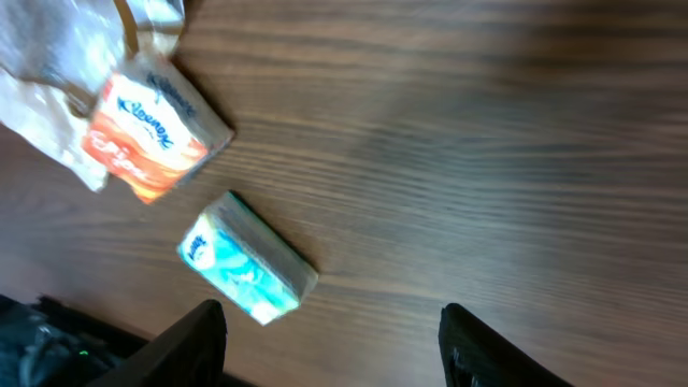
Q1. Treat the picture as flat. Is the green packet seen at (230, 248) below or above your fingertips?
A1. above

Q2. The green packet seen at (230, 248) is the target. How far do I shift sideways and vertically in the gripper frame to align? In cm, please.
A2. 6.0 cm left; 3.4 cm down

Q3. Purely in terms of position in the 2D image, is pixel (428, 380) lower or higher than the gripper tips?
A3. lower

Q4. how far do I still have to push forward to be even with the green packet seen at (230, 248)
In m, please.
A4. 0.085 m

